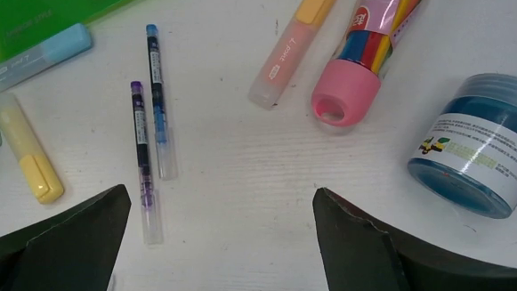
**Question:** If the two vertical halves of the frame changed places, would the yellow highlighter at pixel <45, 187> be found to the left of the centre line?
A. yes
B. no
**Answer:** B

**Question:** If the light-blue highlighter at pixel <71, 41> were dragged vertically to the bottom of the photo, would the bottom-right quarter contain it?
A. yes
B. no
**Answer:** B

